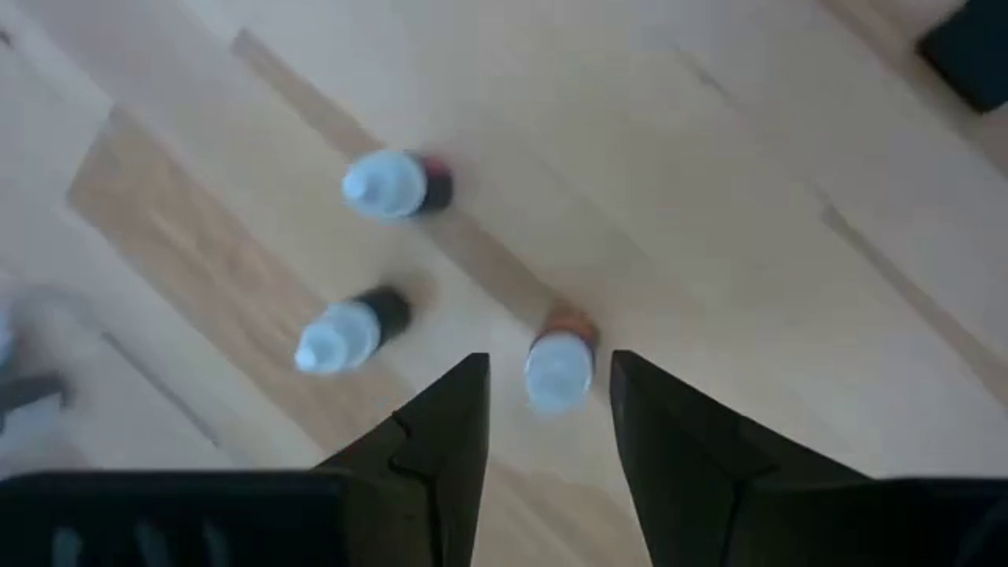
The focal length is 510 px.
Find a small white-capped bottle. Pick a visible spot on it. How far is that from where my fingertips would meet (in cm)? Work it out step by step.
Where the fingertips would meet: at (555, 378), depth ≈ 11.0 cm
Small white-capped bottle: at (397, 181), depth ≈ 12.8 cm
Forward = object depth − fingertip depth = 12.8 − 11.0 = 1.8 cm
Right of the fingertips ≈ -3.8 cm
Down from the fingertips ≈ -4.6 cm
Distance = √(forward² + right² + down²) = √(1.8² + (-3.8)² + (-4.6)²) = 6.2 cm
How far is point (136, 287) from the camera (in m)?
0.20
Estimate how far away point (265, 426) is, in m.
0.20
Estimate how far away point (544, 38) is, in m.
0.15
